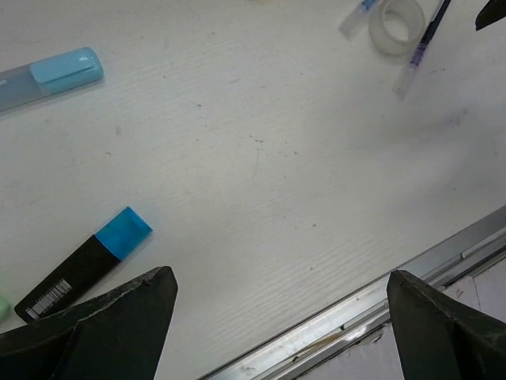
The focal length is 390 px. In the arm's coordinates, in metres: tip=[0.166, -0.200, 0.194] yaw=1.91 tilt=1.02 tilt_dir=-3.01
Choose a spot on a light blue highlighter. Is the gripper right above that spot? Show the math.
Light blue highlighter: at (58, 74)
Going straight down, the gripper lands at: (216, 273)
Error right in the image ≈ -0.119 m
Error up in the image ≈ 0.141 m
Image right, in the arm's axes = (cos(yaw), sin(yaw)) = (cos(1.91), sin(1.91)) = (-0.333, 0.943)
Image up, in the arm's axes = (-sin(yaw), cos(yaw)) = (-0.943, -0.333)
Move = error right × image right + error up × image up = -0.119 × (-0.333, 0.943) + 0.141 × (-0.943, -0.333) = (-0.093, -0.159) m
New position = tip + move = (0.166, -0.200) + (-0.093, -0.159) = (0.073, -0.359) m
Length of the move = √((-0.093)² + (-0.159)²) = 0.184 m
Lined up (within 0.02 m)? 0.184 ≥ 0.02, so no
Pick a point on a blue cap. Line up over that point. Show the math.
Blue cap: at (127, 230)
Going straight down, the gripper lands at: (216, 273)
Error right in the image ≈ -0.068 m
Error up in the image ≈ 0.032 m
Image right, in the arm's axes = (cos(yaw), sin(yaw)) = (cos(1.91), sin(1.91)) = (-0.333, 0.943)
Image up, in the arm's axes = (-sin(yaw), cos(yaw)) = (-0.943, -0.333)
Move = error right × image right + error up × image up = -0.068 × (-0.333, 0.943) + 0.032 × (-0.943, -0.333) = (-0.008, -0.075) m
New position = tip + move = (0.166, -0.200) + (-0.008, -0.075) = (0.158, -0.275) m
Length of the move = √((-0.008)² + (-0.075)²) = 0.075 m
Lined up before moving (within 0.02 m)? 0.075 ≥ 0.02, so no
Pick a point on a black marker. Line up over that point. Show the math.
Black marker: at (107, 247)
Going straight down, the gripper lands at: (216, 273)
Error right in the image ≈ -0.081 m
Error up in the image ≈ 0.019 m
Image right, in the arm's axes = (cos(yaw), sin(yaw)) = (cos(1.91), sin(1.91)) = (-0.333, 0.943)
Image up, in the arm's axes = (-sin(yaw), cos(yaw)) = (-0.943, -0.333)
Move = error right × image right + error up × image up = -0.081 × (-0.333, 0.943) + 0.019 × (-0.943, -0.333) = (0.009, -0.083) m
New position = tip + move = (0.166, -0.200) + (0.009, -0.083) = (0.175, -0.283) m
Length of the move = √(0.009² + (-0.083)²) = 0.083 m
Lined up before moving (within 0.02 m)? 0.083 ≥ 0.02, so no
